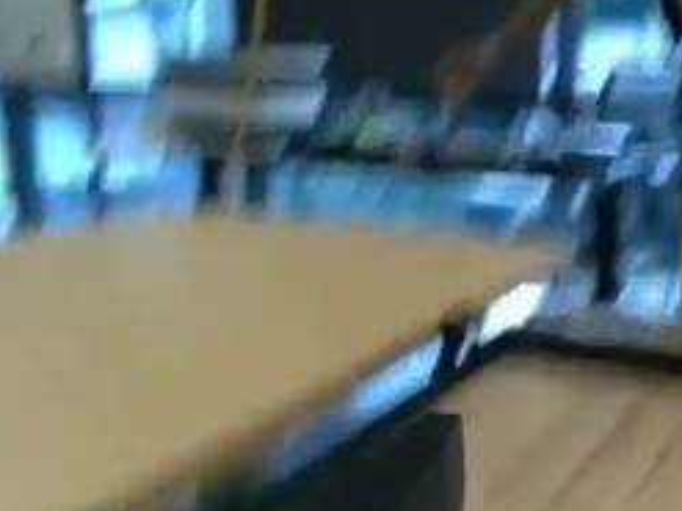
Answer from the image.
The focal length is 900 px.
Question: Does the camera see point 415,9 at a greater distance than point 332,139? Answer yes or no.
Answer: yes

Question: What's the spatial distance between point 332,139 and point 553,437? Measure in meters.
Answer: It's about 2.07 m.

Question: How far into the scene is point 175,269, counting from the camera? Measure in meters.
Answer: Depth: 1.14 m.

